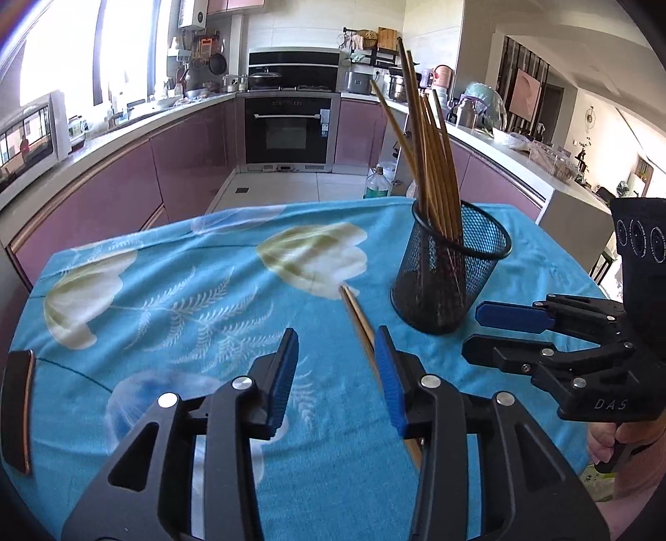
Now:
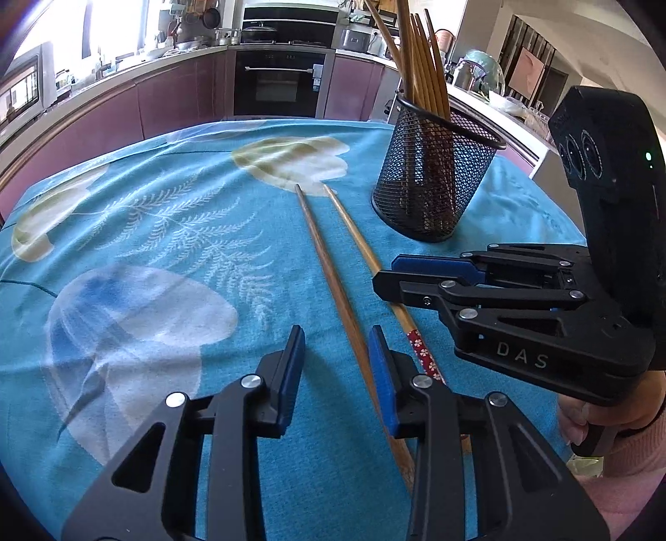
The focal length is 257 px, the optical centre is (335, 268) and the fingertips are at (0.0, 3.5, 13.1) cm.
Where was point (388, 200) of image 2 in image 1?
[406, 297]
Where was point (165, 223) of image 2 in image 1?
[208, 331]
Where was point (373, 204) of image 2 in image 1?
[392, 302]
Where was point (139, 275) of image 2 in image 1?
[194, 382]
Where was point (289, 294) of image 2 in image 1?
[327, 399]
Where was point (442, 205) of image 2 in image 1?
[453, 302]
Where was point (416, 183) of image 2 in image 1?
[431, 279]
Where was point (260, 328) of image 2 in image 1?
[307, 429]
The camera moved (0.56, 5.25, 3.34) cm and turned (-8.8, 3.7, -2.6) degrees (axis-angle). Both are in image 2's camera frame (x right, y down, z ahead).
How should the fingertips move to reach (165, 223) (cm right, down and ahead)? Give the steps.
Match in image 1: (208, 331)
Lens distortion: too large to triangulate
Depth by eye ~ 15.9 cm
Right of the camera ~ -12.7 cm
Down from the camera ~ -3.4 cm
From the fingertips = (right, down, depth) - fingertips = (-12.7, -3.4, 15.9) - (0.0, 3.5, 13.1) = (-12.7, -6.9, 2.8) cm
Is that point where the fingertips would close? no
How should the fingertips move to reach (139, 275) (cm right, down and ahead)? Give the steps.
Match in image 1: (194, 382)
Lens distortion: too large to triangulate
Depth by eye ~ 13.0 cm
Right of the camera ~ -12.7 cm
Down from the camera ~ 0.4 cm
From the fingertips = (right, down, depth) - fingertips = (-12.7, 0.4, 13.0) - (0.0, 3.5, 13.1) = (-12.7, -3.1, -0.1) cm
Is that point where the fingertips would close? no
